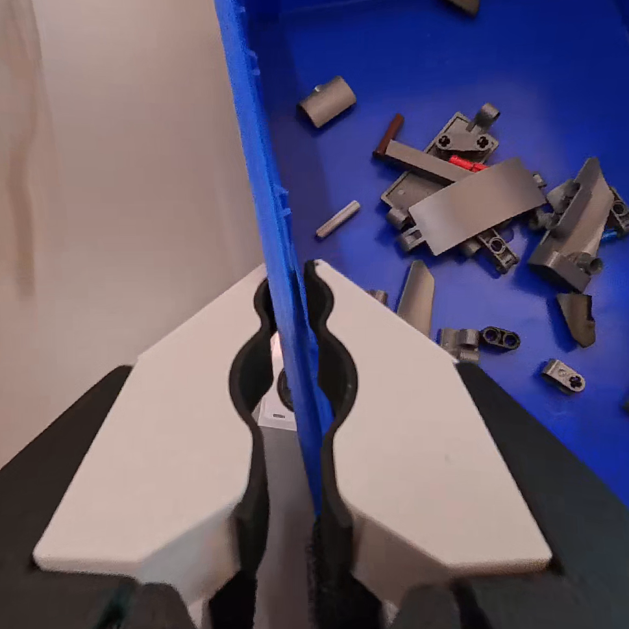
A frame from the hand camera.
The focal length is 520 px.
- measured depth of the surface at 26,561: 62 millimetres
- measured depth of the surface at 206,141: 239 millimetres
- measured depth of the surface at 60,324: 216 millimetres
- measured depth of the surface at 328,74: 246 millimetres
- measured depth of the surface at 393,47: 251 millimetres
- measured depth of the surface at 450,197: 221 millimetres
